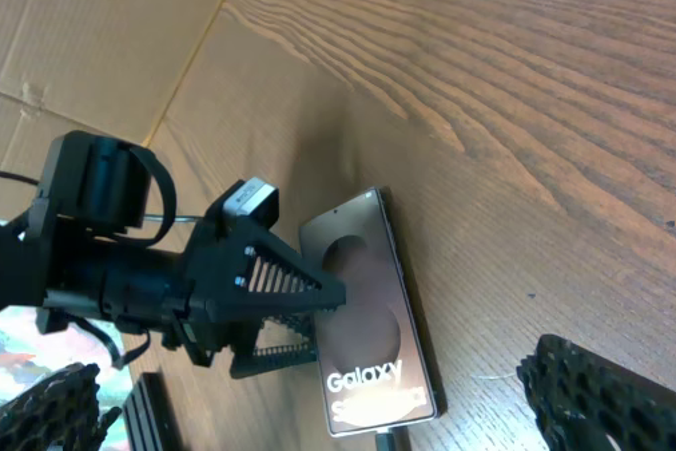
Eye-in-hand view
[request] Give me the longest visible dimension of the phone at <378, 394>. (in mm)
[reply] 159 millimetres
[request] So how far away from us is the phone at <378, 394> in this picture? (in mm)
[reply] 278 millimetres
